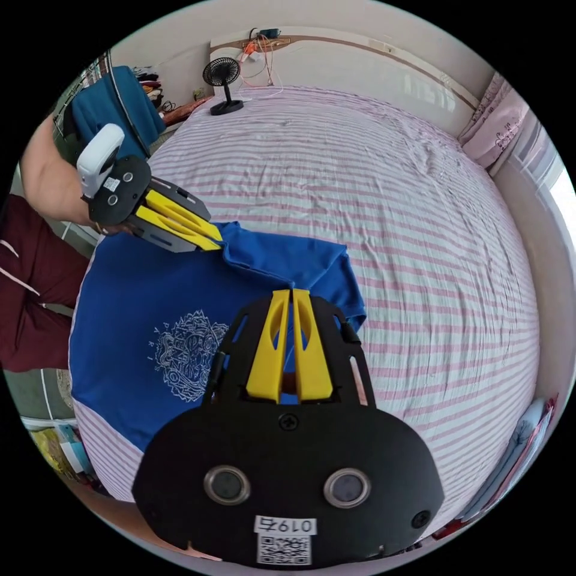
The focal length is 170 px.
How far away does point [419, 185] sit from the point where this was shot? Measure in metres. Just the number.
0.430
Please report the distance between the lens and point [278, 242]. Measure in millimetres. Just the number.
339
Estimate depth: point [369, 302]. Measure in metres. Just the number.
0.318
